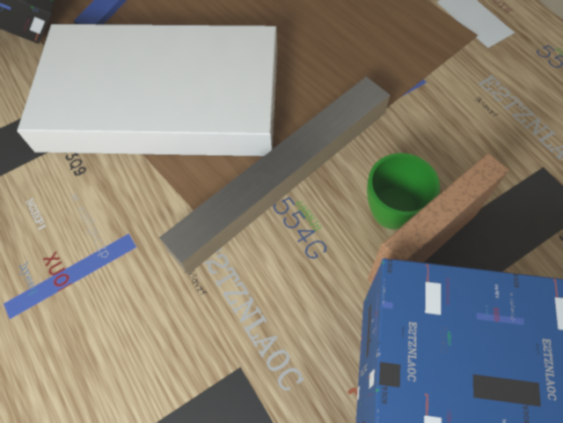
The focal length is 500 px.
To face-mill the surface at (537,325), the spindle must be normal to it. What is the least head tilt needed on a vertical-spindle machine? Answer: 0 degrees
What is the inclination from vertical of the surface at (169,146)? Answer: 0 degrees
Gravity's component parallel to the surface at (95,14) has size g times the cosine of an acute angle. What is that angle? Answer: 90 degrees
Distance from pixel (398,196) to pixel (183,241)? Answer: 15 centimeters
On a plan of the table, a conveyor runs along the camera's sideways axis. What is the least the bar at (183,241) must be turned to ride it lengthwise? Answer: 42 degrees
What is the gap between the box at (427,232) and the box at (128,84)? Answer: 12 centimeters
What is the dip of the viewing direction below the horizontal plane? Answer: 64 degrees
